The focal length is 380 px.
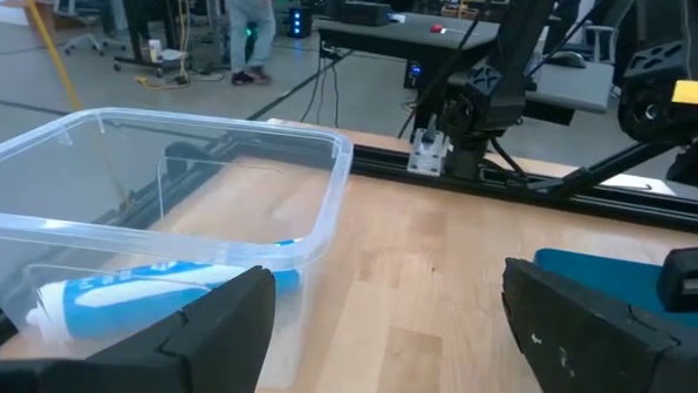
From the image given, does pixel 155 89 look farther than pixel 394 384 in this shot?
Yes

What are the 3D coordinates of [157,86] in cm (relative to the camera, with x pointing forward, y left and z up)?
(343.2, 173.2, 99.6)

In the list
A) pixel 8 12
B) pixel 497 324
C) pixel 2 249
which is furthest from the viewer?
pixel 8 12

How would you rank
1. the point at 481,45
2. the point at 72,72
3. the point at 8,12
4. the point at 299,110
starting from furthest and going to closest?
the point at 8,12
the point at 72,72
the point at 299,110
the point at 481,45

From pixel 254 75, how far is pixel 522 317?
399.3 cm

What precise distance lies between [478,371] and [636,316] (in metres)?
0.279

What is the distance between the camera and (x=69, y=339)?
0.267 meters

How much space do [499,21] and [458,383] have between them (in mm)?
411

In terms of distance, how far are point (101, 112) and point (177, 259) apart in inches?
8.84

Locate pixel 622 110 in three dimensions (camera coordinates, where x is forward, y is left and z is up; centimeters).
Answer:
(32.1, -23.4, 7.3)

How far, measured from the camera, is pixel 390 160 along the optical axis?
625 mm

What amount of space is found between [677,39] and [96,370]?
0.410 meters

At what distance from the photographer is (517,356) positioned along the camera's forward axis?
1.070 ft

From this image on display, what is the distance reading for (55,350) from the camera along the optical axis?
28.2cm

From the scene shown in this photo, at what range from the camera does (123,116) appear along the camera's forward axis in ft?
1.180

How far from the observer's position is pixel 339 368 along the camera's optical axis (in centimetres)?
30.4

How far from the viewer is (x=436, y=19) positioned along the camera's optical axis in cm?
121.7

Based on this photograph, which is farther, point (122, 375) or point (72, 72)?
point (72, 72)

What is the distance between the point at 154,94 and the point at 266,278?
12.006 feet

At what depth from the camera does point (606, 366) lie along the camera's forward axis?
0.066 m

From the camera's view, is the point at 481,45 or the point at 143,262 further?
the point at 481,45

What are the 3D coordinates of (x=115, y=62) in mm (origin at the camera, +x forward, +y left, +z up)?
(3809, 2349, 1342)

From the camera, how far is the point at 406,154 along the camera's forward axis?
2.095ft
